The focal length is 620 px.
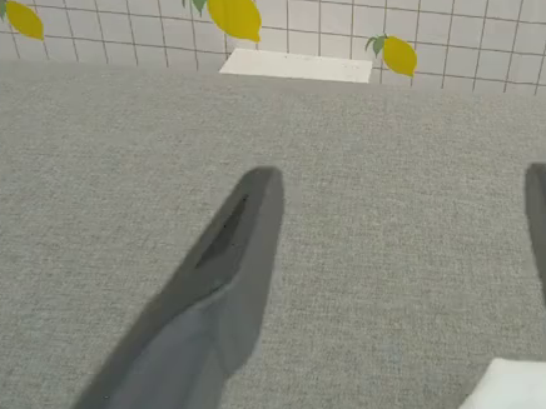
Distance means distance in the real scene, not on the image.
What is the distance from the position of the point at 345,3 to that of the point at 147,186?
637mm

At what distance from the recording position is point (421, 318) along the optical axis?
25.1cm

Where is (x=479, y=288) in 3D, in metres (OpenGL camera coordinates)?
(0.090, -0.037, -0.261)

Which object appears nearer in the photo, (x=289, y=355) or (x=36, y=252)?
(x=289, y=355)

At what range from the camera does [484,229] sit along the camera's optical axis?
29.0cm

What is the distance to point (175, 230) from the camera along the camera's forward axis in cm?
30.4

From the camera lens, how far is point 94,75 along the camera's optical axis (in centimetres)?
44.4

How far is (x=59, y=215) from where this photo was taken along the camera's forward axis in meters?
0.319

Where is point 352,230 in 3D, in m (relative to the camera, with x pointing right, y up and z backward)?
(0.039, -0.012, -0.296)

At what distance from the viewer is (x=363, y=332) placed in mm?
248

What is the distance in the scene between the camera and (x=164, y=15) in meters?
0.963

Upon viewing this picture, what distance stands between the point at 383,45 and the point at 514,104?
21.45 inches

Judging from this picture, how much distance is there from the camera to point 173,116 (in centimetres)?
39.4

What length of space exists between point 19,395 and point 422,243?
0.562ft

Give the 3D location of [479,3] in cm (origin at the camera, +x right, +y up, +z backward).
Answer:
(29.4, 29.0, -82.6)

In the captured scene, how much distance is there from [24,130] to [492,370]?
0.303m

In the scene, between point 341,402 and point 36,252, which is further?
point 36,252

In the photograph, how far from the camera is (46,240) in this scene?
1.000 ft

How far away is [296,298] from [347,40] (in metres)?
0.719

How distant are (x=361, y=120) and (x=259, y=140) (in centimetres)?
6.6
